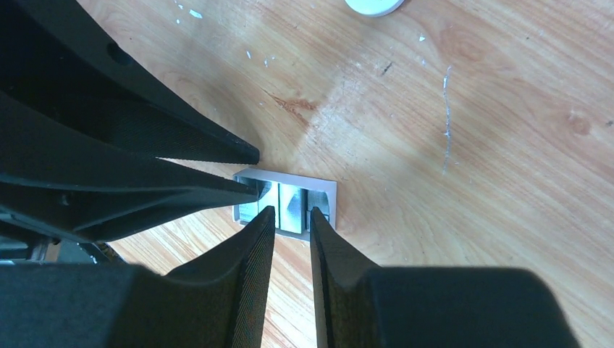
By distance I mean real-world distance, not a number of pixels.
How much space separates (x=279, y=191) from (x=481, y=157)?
0.314 feet

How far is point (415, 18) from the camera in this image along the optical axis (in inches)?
4.81

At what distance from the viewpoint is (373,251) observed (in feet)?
0.527

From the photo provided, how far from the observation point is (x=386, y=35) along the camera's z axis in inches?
5.06

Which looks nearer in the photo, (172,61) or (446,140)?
(446,140)

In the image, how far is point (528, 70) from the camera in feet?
0.369

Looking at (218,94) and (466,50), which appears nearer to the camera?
(466,50)

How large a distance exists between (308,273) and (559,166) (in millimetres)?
131

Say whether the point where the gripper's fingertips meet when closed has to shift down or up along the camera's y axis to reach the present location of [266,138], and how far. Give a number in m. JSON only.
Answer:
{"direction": "up", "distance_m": 0.037}

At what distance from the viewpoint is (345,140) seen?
0.150 meters

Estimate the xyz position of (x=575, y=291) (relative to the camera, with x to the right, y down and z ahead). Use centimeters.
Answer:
(11.2, 4.9, 12.7)

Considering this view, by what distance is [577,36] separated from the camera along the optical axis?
4.10 inches

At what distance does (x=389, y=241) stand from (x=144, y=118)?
0.125 meters

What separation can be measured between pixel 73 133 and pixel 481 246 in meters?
0.161

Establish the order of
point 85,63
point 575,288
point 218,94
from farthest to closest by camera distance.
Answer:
point 218,94 > point 575,288 > point 85,63

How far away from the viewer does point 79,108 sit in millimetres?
120

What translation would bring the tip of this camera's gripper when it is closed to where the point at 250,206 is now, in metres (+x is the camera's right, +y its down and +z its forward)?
(-0.026, 0.001, 0.034)

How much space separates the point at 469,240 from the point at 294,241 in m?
0.091

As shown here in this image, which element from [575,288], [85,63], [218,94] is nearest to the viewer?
[85,63]

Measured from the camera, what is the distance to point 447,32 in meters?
0.119

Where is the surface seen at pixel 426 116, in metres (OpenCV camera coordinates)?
(0.052, -0.023, 0.131)

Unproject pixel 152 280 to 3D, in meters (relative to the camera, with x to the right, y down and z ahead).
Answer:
(-0.018, 0.013, 0.037)

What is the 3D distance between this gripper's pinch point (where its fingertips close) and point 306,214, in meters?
0.020

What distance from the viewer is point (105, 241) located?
0.142m

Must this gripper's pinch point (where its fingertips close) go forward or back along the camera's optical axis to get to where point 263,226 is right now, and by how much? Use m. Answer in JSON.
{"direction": "back", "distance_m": 0.036}

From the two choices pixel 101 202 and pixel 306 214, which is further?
pixel 306 214
